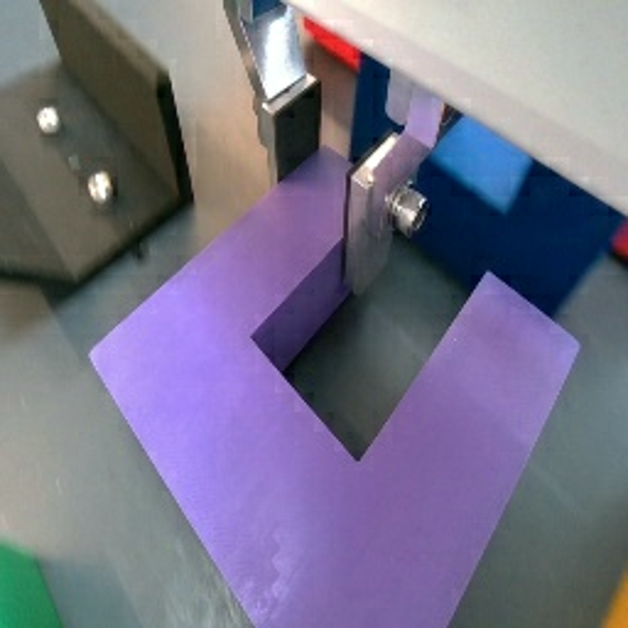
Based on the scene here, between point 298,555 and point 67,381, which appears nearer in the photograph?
point 298,555

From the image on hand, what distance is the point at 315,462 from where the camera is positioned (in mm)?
101

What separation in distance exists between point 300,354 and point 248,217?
0.044 metres

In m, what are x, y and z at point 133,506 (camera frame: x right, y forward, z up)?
(-0.056, 0.122, -0.047)

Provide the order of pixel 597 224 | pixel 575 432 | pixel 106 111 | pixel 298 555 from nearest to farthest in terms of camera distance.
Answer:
pixel 298 555 → pixel 597 224 → pixel 575 432 → pixel 106 111

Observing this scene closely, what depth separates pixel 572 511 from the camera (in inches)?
4.94

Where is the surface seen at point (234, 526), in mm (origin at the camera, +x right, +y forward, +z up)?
(-18, 94, -39)

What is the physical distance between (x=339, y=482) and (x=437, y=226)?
97 mm

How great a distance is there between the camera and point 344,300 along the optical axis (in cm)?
16.0

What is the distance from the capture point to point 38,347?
145 mm

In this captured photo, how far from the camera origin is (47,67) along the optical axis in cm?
21.3

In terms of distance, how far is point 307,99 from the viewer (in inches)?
5.59

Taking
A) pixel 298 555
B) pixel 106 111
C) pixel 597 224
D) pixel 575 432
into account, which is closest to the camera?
pixel 298 555

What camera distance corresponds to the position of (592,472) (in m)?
0.131

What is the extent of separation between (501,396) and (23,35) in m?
0.306

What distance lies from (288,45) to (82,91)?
0.444 ft

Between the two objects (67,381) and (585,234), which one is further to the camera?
(67,381)

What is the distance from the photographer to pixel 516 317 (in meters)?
0.123

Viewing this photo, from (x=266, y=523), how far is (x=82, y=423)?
0.262 ft

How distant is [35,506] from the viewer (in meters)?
0.121

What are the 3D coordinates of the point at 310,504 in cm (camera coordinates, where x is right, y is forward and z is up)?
(0.1, 9.5, -3.6)

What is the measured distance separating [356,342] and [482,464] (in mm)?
61

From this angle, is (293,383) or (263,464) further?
(293,383)
